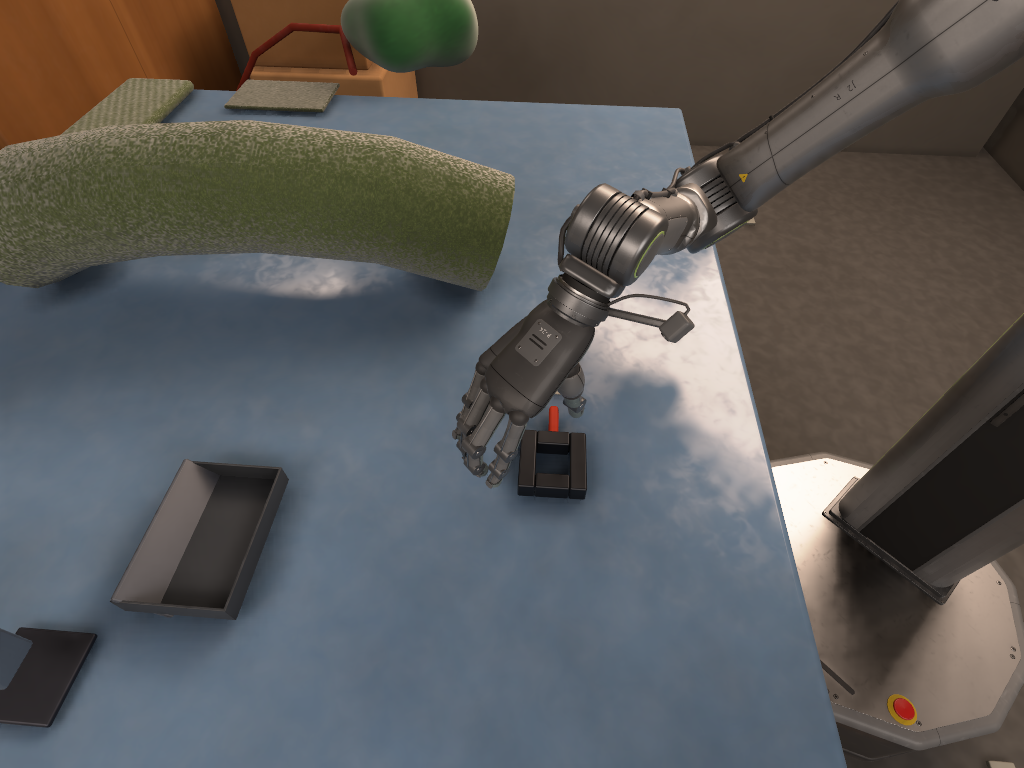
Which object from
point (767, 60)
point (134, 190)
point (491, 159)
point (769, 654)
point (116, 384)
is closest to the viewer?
point (769, 654)

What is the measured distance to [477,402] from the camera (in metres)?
0.572

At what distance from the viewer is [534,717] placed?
0.573 metres

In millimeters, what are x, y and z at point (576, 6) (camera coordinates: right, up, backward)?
(269, 1576, -2307)

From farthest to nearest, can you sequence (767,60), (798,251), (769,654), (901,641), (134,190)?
(767,60) → (798,251) → (901,641) → (134,190) → (769,654)

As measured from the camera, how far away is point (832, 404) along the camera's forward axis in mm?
1712

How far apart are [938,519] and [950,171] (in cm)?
237.9

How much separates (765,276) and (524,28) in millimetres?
1475

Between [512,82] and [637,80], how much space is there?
570mm

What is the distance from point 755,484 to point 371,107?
51.40 inches

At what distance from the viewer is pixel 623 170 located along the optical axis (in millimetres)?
1251

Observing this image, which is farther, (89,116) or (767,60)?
(767,60)

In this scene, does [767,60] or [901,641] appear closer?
[901,641]

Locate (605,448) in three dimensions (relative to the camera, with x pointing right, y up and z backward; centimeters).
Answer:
(13.2, -9.1, -78.2)

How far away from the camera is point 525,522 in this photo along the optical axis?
2.331ft

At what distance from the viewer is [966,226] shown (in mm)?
2303

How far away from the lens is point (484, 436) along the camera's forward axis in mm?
565

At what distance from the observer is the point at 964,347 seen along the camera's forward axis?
1.867m

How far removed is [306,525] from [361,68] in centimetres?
199.3

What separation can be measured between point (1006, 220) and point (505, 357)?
2824mm

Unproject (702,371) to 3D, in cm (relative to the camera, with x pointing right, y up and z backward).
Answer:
(30.1, 2.0, -87.3)

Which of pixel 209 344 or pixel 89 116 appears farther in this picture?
pixel 89 116

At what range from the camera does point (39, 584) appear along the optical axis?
0.658 m
